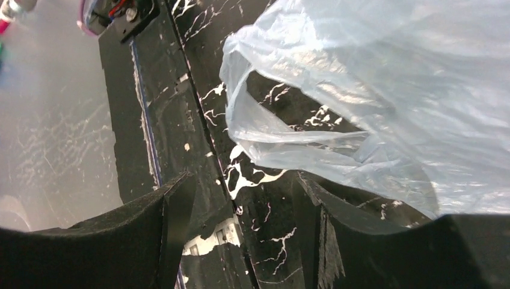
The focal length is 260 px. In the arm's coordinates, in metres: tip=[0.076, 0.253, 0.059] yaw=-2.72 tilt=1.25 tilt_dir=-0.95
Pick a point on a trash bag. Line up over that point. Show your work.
Trash bag: pixel (429, 159)
Spot straight below the gripper: (275, 188)
Gap right in the picture: about 0.094 m
Gap up in the picture: about 0.005 m
Picture right, in the arm's axes = (cos(yaw), sin(yaw)) = (cos(-2.72), sin(-2.72)) = (-0.912, -0.409)
Picture up, in the arm's axes = (-sin(yaw), cos(yaw)) = (0.409, -0.912)
Move = gap right * picture right + gap up * picture up = 0.094 * (-0.912, -0.409) + 0.005 * (0.409, -0.912) = (-0.084, -0.043) m
Target = tip + move = (0.076, 0.253) + (-0.084, -0.043) = (-0.008, 0.210) m
Distance to move = sqrt((-0.084)^2 + (-0.043)^2) = 0.094 m
Already lined up (within 0.02 m)? 0.094 >= 0.02, so no
